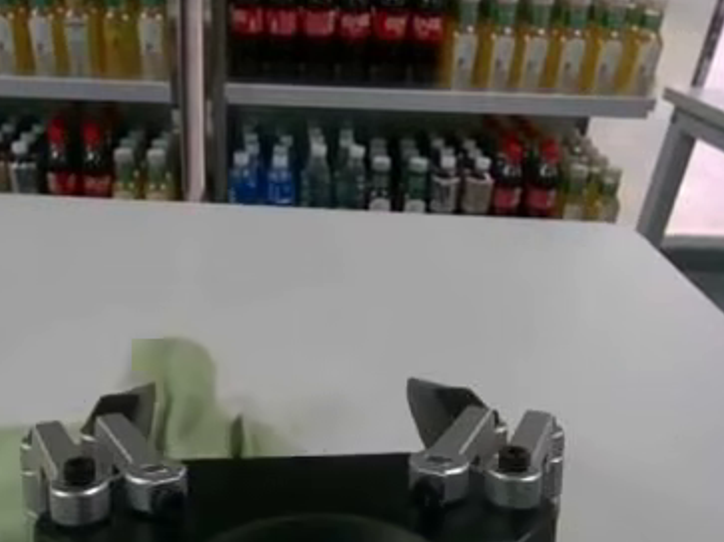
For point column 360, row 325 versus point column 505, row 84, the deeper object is point column 505, row 84.
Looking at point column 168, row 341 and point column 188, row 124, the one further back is point column 188, row 124.
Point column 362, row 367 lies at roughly 0.397 m from the camera.
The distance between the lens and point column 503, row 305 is 0.478 m.
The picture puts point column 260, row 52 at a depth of 1.347 m.
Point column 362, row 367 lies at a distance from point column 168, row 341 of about 0.116 m.
